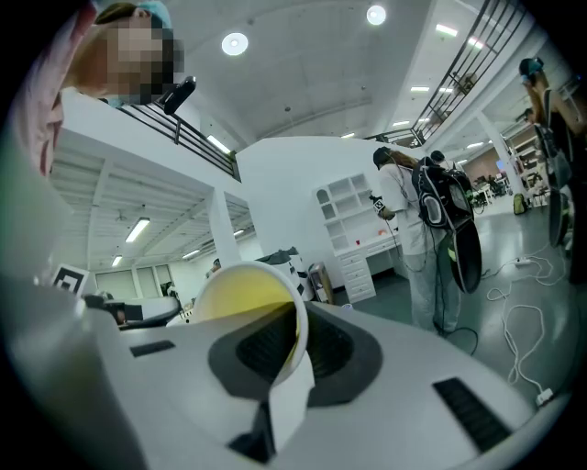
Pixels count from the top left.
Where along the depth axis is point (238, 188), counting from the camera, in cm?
252 centimetres

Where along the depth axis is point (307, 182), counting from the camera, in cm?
247 centimetres

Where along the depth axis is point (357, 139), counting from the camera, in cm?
233 centimetres

